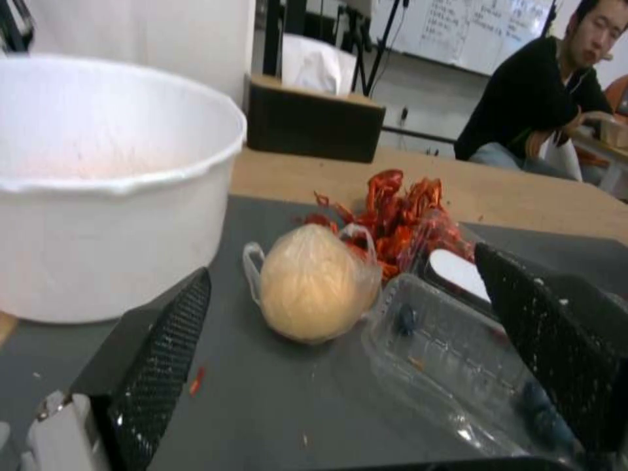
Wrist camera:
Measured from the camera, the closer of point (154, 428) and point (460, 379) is point (154, 428).
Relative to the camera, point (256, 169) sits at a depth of 45.0 cm.
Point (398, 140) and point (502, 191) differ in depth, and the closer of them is point (502, 191).
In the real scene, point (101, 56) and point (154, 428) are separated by 57.2 cm, point to point.
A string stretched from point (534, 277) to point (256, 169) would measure 39.7 cm.
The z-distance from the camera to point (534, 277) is 8.9 cm.
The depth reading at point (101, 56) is 50.0 cm.
